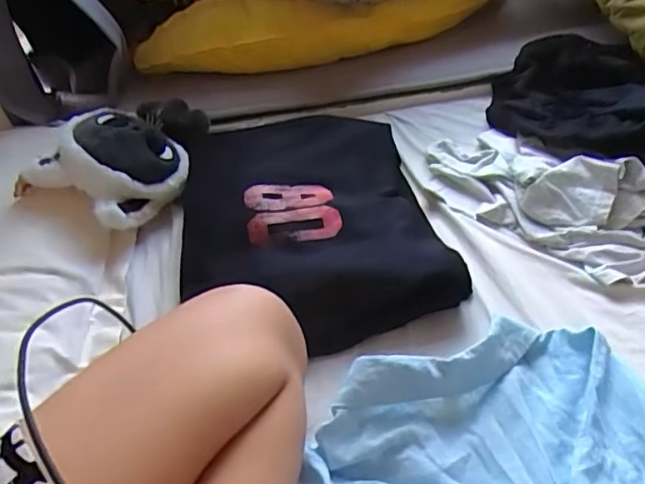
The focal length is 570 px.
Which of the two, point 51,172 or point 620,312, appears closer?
point 620,312

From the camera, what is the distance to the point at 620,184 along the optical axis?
0.627m

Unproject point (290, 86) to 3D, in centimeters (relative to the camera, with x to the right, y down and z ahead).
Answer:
(-5.4, -26.7, 97.3)

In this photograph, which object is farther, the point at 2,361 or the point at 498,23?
the point at 498,23

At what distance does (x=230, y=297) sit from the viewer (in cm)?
51.2

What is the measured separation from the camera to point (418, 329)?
0.601 m

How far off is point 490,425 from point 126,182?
0.524m

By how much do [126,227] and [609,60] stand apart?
2.261 ft

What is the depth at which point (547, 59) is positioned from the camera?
2.764ft

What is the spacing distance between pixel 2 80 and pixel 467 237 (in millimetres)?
757

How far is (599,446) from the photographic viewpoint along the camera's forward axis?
1.515 feet

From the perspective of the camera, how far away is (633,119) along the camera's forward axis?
25.17 inches

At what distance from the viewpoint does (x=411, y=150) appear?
0.817 metres

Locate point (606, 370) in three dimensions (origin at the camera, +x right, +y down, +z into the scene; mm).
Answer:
(249, 112, 499)

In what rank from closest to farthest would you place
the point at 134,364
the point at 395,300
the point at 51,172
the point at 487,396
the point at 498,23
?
the point at 134,364
the point at 487,396
the point at 395,300
the point at 51,172
the point at 498,23

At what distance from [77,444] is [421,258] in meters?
0.347

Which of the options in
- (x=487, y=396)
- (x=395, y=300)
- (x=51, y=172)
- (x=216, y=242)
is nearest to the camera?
(x=487, y=396)

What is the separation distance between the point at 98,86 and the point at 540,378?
91.8 centimetres

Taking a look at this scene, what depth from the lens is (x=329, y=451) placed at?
0.487 meters

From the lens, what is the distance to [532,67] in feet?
2.803

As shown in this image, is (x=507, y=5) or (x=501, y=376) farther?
(x=507, y=5)

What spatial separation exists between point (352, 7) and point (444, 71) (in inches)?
7.07

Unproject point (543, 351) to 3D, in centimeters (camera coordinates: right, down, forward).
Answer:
(20.7, 10.2, 53.3)
